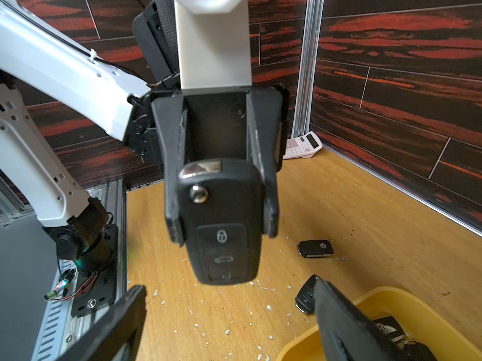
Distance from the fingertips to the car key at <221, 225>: 35 mm.
